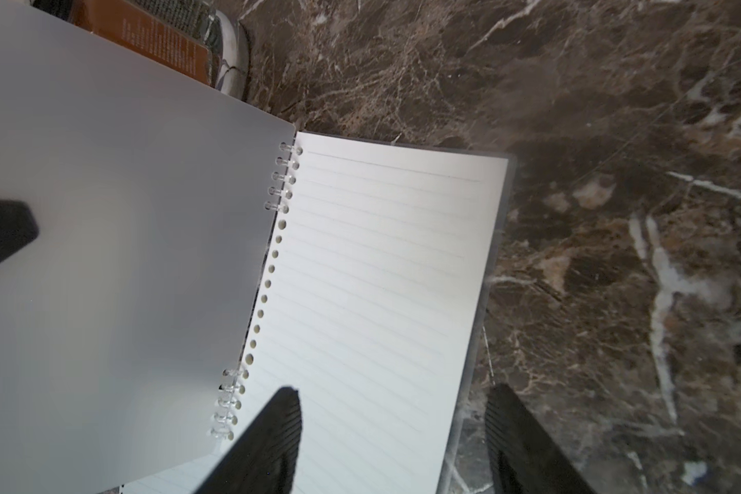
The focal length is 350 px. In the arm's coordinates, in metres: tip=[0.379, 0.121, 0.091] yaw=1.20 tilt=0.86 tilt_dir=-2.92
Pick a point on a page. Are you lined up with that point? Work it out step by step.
Page: pixel (63, 365)
Where the gripper would land, going straight down: (487, 357)
Error right in the picture ≈ -0.165 m
Error up in the picture ≈ -0.006 m
Picture right, in the arm's axes = (cos(yaw), sin(yaw)) = (cos(1.20), sin(1.20)) = (0.362, 0.932)
Picture up, in the arm's axes = (-sin(yaw), cos(yaw)) = (-0.932, 0.362)
Move = error right · picture right + error up · picture up = -0.165 · (0.362, 0.932) + (-0.006) · (-0.932, 0.362) = (-0.054, -0.156) m
Target = tip + move = (0.379, 0.121) + (-0.054, -0.156) = (0.325, -0.035) m
Length of the move = √((-0.054)² + (-0.156)²) = 0.165 m
Lined up (within 0.02 m)? 0.165 ≥ 0.02, so no
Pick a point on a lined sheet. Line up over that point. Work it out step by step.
Lined sheet: pixel (361, 325)
Where the gripper would land, going straight down: (487, 357)
Error right in the picture ≈ -0.072 m
Error up in the picture ≈ 0.009 m
Picture right, in the arm's axes = (cos(yaw), sin(yaw)) = (cos(1.20), sin(1.20)) = (0.362, 0.932)
Picture up, in the arm's axes = (-sin(yaw), cos(yaw)) = (-0.932, 0.362)
Move = error right · picture right + error up · picture up = -0.072 · (0.362, 0.932) + 0.009 · (-0.932, 0.362) = (-0.034, -0.064) m
Target = tip + move = (0.379, 0.121) + (-0.034, -0.064) = (0.345, 0.057) m
Length of the move = √((-0.034)² + (-0.064)²) = 0.072 m
Lined up to begin with (within 0.02 m)? 0.072 ≥ 0.02, so no
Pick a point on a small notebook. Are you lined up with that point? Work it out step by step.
Small notebook: pixel (245, 258)
Where the gripper would land, going straight down: (487, 357)
Error right in the picture ≈ -0.151 m
Error up in the picture ≈ 0.045 m
Picture right, in the arm's axes = (cos(yaw), sin(yaw)) = (cos(1.20), sin(1.20)) = (0.362, 0.932)
Picture up, in the arm's axes = (-sin(yaw), cos(yaw)) = (-0.932, 0.362)
Move = error right · picture right + error up · picture up = -0.151 · (0.362, 0.932) + 0.045 · (-0.932, 0.362) = (-0.097, -0.124) m
Target = tip + move = (0.379, 0.121) + (-0.097, -0.124) = (0.282, -0.003) m
Length of the move = √((-0.097)² + (-0.124)²) = 0.157 m
Lined up (within 0.02 m)? 0.157 ≥ 0.02, so no
